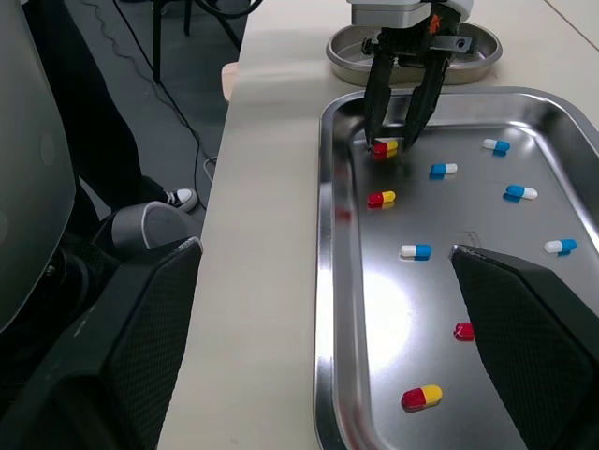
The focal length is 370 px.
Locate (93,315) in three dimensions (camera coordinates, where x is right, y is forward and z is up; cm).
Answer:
(-3.5, 6.2, -1.5)

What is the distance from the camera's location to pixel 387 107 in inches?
12.64

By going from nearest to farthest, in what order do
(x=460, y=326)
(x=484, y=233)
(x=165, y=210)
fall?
1. (x=460, y=326)
2. (x=484, y=233)
3. (x=165, y=210)

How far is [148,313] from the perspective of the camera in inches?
2.64

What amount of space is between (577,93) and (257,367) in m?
0.38

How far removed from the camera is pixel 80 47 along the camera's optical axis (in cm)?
73.5

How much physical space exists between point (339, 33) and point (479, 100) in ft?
0.59

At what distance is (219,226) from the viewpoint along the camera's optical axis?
0.27 metres

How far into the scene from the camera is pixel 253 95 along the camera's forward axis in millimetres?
381

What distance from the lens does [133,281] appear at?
7.0 centimetres

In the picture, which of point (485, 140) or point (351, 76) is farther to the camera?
point (351, 76)

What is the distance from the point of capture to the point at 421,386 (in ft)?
0.62

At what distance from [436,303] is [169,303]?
7.17 inches

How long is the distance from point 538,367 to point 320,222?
171 mm

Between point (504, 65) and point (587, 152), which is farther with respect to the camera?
point (504, 65)

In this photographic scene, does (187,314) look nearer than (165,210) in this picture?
Yes

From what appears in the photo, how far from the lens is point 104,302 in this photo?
65mm

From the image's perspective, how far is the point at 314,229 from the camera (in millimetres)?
261

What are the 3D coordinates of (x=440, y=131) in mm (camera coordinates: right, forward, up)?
(124, 318, 84)

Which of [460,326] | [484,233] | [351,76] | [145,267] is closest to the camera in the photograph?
[145,267]

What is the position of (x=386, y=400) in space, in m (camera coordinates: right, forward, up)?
(0.045, 0.187, -0.090)

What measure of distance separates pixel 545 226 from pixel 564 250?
2.3 centimetres

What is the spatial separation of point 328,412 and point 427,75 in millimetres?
240
